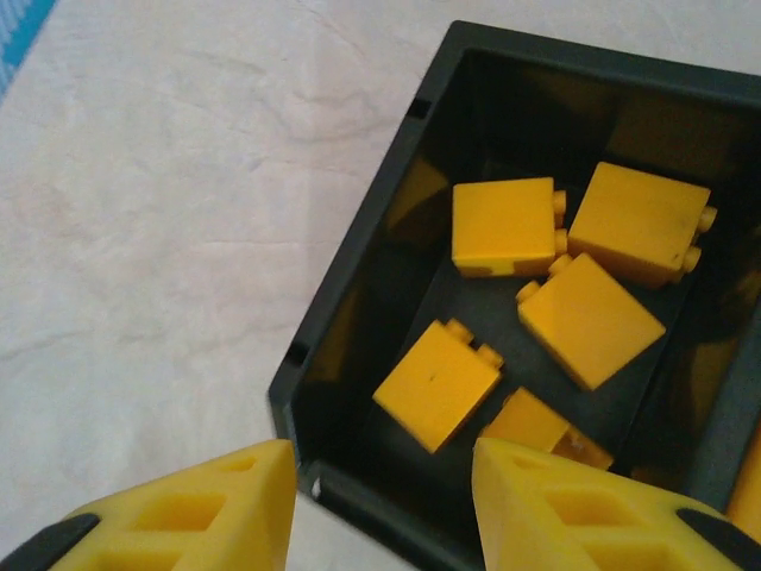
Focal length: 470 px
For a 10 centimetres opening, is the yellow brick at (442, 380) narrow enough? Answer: Yep
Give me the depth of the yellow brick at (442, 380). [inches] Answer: 7 inches
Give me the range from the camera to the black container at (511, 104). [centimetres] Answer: 18 centimetres
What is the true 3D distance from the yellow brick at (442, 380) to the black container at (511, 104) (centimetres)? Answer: 11 centimetres
